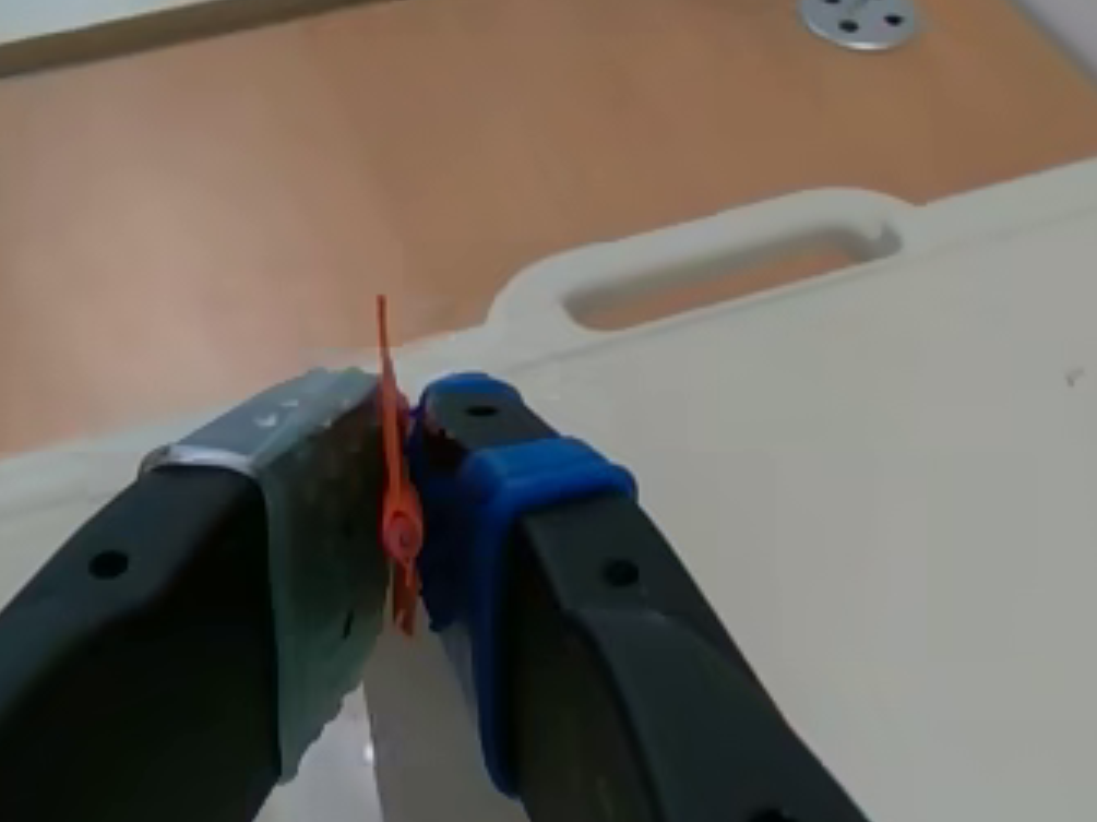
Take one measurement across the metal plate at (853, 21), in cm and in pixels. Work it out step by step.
Actual size ≈ 7.3 cm
Opposite edges: (800, 9), (917, 20)
Apparent size = √((917 - 800)² + (20 - 9)²) = 118 px
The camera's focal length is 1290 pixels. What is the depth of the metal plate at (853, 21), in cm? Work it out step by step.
Distance = focal length · actual size / apparent size = 1290 · 7.3 / 118 = 79.8 cm
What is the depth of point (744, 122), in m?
0.739
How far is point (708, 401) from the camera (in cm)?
33.5
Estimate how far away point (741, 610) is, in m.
0.300
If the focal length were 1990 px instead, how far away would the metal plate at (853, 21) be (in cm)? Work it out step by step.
Distance = focal length · actual size / apparent size = 1990 · 7.3 / 118 = 123.1 cm
